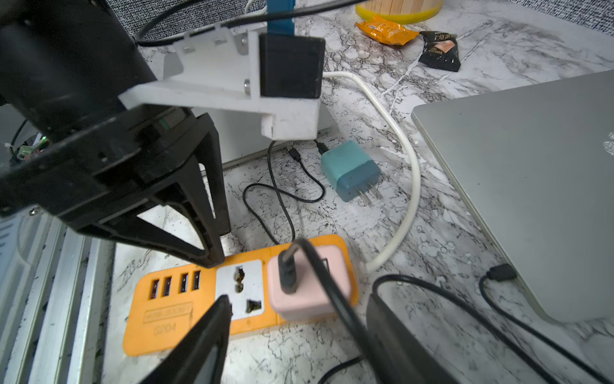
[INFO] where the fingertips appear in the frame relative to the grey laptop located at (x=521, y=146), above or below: below
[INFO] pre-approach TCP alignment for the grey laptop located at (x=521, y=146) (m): 0.222 to the right / 0.025 up
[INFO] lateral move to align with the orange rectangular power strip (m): 0.089 to the left
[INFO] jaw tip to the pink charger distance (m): 0.008
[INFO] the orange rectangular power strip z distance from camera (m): 0.154
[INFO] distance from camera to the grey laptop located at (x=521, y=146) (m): 0.216
